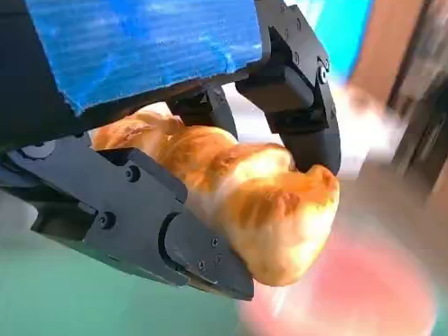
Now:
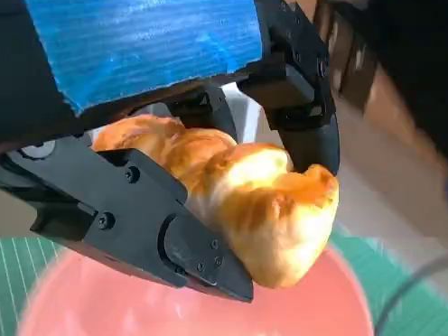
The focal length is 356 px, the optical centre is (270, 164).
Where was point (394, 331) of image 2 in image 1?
out of view
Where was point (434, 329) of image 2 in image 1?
out of view
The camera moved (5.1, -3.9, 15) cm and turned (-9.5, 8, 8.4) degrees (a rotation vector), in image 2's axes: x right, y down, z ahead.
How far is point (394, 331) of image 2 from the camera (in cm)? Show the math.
In image 1: out of view, so can't triangulate
Estimated depth ≈ 34.3 cm
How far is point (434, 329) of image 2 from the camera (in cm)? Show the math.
In image 1: out of view, so can't triangulate
Estimated depth ≈ 35.4 cm
